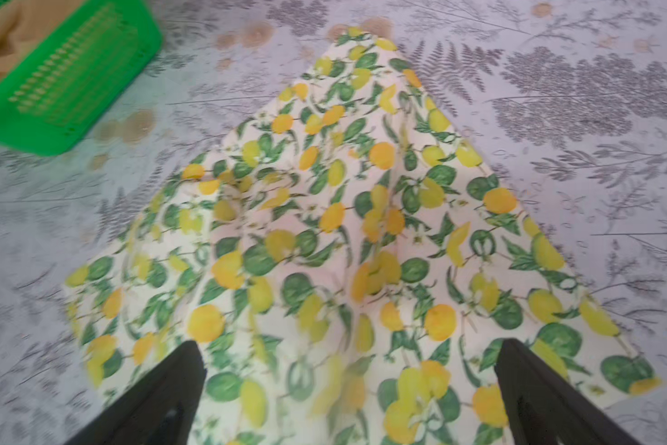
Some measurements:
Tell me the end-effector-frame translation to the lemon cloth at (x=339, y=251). left by 0.9 centimeters, down by 4.7 centimeters, forward by 11.1 centimeters
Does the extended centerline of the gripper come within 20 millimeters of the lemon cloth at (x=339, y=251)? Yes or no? no
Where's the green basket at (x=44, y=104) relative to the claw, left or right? left
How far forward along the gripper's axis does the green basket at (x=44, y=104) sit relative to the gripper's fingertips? 24.8 centimeters
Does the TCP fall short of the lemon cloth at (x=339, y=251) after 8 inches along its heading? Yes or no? no
